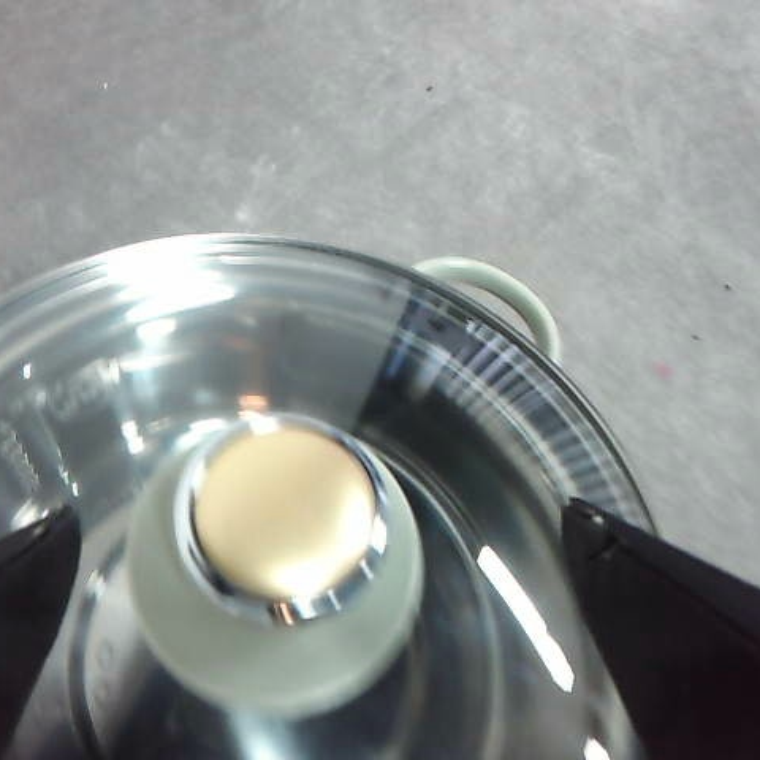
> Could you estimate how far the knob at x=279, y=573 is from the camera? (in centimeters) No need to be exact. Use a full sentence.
Measured from the camera, the knob at x=279, y=573 is 15 cm away.
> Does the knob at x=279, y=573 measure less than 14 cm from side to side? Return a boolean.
true
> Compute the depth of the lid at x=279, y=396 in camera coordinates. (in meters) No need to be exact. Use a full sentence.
From the lens, the lid at x=279, y=396 is about 0.28 m away.
